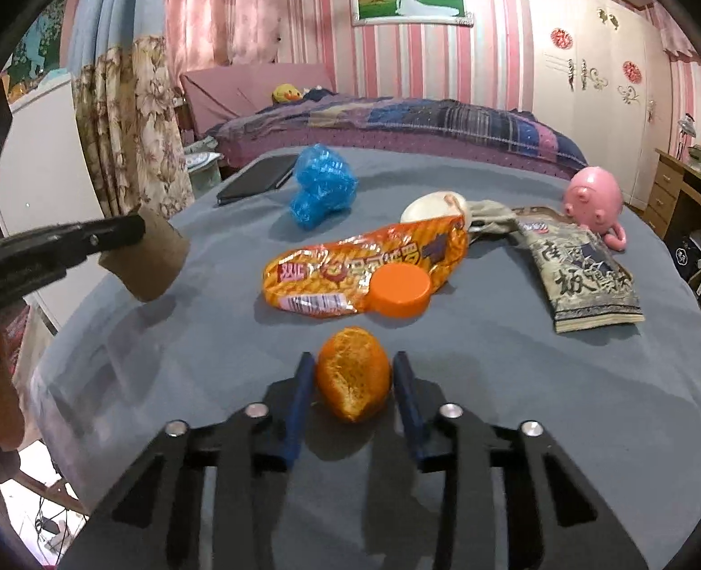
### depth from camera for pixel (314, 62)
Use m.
Around 2.45 metres.

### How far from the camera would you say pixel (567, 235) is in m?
0.18 metres or so.

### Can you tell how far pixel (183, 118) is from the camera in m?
That's 1.42 metres.

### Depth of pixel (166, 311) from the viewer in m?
Roughly 0.18 metres from the viewpoint.

